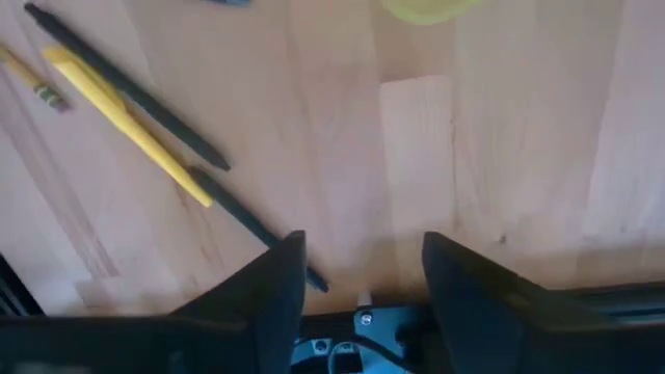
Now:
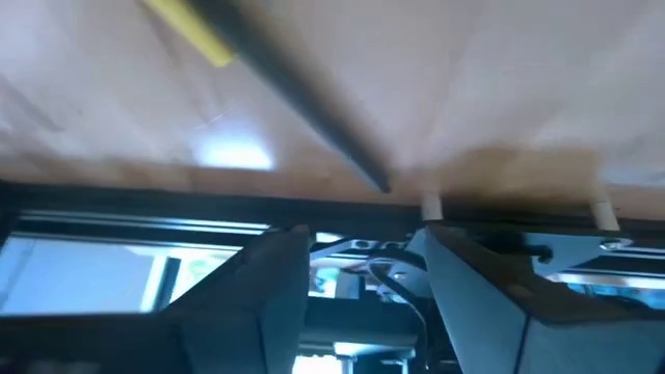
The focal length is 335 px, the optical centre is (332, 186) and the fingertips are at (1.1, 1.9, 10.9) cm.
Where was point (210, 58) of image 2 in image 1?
[202, 202]
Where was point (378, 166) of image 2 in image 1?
[312, 270]
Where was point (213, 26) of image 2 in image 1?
[203, 187]
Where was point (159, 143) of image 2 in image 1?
[177, 277]
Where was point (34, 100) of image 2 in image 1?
[111, 255]
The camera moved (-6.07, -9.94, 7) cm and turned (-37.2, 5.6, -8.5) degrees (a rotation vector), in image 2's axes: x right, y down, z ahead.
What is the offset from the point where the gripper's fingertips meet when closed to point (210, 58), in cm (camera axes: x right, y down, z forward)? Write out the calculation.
Match in image 1: (202, 202)
Lens distortion: small
Corrected for the turn = (202, 202) rotated by (37.2, -5.6, 8.5) degrees = (142, -81)
Parallax in y = -81 − 58 = -139 px
Pixels from centre = -81 − 186 = -267 px
Depth = (focal length × move down − pixels from centre × move ahead) ÷ parallax = (335 × (-9.94) − (-267) × 7) ÷ (-139) = (-3329.9 − (-1869)) ÷ (-139) = -1460.9 ÷ (-139) = 10.5 cm
Right of the camera = (x − centre x) × depth ÷ focal length = (210 − 332) × 10.5 ÷ 335 = -3.8 cm
Down from the camera = (y − centre y) × depth ÷ focal length = (58 − 186) × 10.5 ÷ 335 = -4.0 cm
Offset = (right, down, depth) − fingertips = (-3.8, -4.0, 10.5) − (1.1, 1.9, 10.9) = (-4.9, -5.9, -0.4) cm
If I closed now, would that point be between the fingertips? no
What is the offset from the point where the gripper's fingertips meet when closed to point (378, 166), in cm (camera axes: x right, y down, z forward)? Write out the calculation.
Match in image 1: (312, 270)
Lens distortion: small
Corrected for the turn = (312, 270) rotated by (37.2, -5.6, 8.5) degrees = (280, 36)
Parallax in y = 36 − 166 = -130 px
Pixels from centre = 36 − 186 = -150 px
Depth = (focal length × move down − pixels from centre × move ahead) ÷ parallax = (335 × (-9.94) − (-150) × 7) ÷ (-130) = (-3329.9 − (-1050)) ÷ (-130) = -2279.9 ÷ (-130) = 17.5 cm
Right of the camera = (x − centre x) × depth ÷ focal length = (378 − 332) × 17.5 ÷ 335 = 2.4 cm
Down from the camera = (y − centre y) × depth ÷ focal length = (166 − 186) × 17.5 ÷ 335 = -1.0 cm
Offset = (right, down, depth) − fingertips = (2.4, -1.0, 17.5) − (1.1, 1.9, 10.9) = (1.3, -2.9, 6.6) cm
If I closed now, would that point be between the fingertips? no
